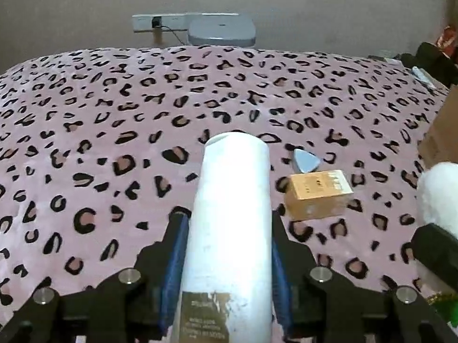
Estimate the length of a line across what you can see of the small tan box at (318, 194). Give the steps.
Real size ≈ 6.3 cm
Endpoints: (316, 171), (321, 218)
Apparent size = √((321 - 316)² + (218 - 171)²) = 47 px
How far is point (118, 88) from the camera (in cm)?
58.1
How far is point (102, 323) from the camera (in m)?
0.058
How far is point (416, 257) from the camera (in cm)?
11.0
